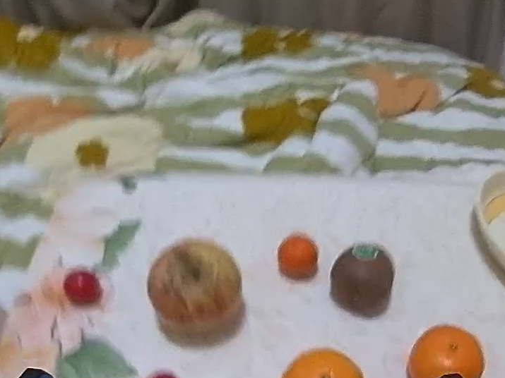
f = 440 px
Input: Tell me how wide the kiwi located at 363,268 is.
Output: 5.2 cm
